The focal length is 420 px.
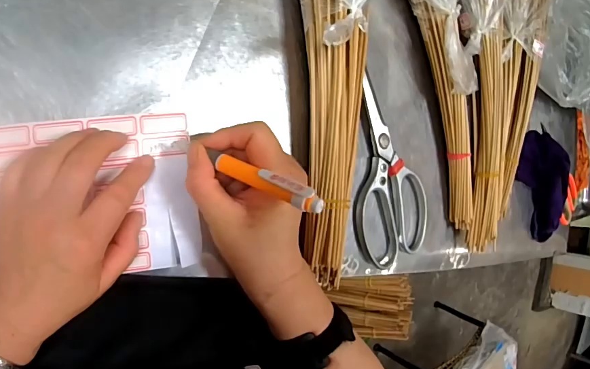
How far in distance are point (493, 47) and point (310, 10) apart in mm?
232

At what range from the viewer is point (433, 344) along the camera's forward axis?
1553 millimetres

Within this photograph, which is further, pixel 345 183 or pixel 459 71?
pixel 459 71

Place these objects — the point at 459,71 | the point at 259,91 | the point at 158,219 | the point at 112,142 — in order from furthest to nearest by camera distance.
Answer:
1. the point at 459,71
2. the point at 259,91
3. the point at 158,219
4. the point at 112,142

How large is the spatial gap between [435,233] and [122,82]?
0.37m

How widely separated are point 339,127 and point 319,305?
141 millimetres

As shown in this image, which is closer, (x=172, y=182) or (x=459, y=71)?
(x=172, y=182)

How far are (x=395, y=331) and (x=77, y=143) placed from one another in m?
0.83

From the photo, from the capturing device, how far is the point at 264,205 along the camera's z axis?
274 millimetres

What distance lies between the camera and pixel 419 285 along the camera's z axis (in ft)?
4.72

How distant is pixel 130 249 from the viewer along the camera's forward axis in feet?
0.89

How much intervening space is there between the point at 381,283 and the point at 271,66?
26.58 inches

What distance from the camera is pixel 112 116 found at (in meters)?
0.27

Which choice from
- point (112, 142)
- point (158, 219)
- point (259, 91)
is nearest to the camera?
point (112, 142)

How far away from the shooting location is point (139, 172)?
27.0 centimetres

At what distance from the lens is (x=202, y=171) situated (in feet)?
0.89

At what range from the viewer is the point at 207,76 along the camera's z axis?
0.31 m

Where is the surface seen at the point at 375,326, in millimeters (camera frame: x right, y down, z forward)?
(194, 321, 906)

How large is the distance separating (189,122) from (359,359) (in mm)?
233

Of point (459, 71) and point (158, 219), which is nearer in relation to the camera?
point (158, 219)

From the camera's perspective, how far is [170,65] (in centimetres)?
29.7

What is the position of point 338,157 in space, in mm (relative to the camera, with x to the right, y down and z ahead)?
(36, -22, 338)

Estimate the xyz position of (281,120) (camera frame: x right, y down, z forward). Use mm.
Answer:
(-11, -55, 356)
